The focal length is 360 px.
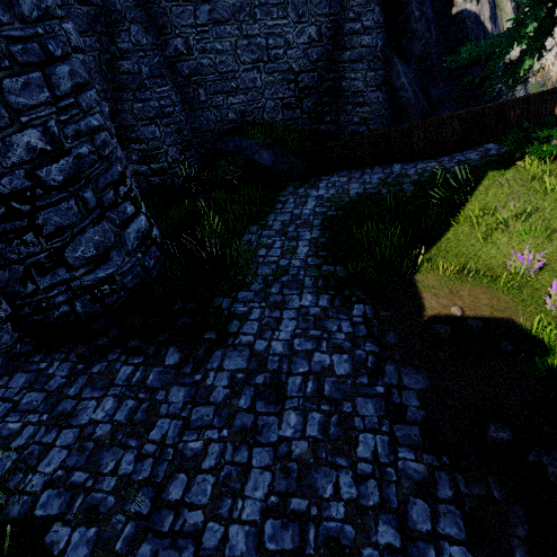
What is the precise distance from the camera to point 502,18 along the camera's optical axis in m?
16.2

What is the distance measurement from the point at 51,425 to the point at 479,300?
7.40 metres

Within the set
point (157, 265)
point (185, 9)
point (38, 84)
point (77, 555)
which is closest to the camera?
point (77, 555)

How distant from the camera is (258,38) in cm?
1295

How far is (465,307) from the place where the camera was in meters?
6.63

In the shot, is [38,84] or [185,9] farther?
[185,9]

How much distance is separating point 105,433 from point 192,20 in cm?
1273

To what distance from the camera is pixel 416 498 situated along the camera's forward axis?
12.9 feet

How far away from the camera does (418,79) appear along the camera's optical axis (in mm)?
14455

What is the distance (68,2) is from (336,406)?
39.4 ft

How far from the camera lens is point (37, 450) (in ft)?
15.9

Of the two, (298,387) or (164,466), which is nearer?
(164,466)

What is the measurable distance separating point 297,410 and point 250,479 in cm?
107

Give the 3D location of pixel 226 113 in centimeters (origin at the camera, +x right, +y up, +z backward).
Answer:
(-200, 628, -1381)

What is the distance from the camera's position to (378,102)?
559 inches

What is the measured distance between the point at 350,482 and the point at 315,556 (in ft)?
2.73

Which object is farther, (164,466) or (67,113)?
(67,113)

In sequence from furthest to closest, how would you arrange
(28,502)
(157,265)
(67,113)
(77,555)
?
(157,265) > (67,113) > (28,502) > (77,555)

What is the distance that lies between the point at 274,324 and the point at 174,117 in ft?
29.6

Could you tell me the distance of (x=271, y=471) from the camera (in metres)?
4.32

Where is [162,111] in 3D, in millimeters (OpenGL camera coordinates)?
(-3756, 5427, -11758)

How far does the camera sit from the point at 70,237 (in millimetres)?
6571

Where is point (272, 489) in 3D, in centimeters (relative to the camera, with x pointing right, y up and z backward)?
(-7, -246, -416)
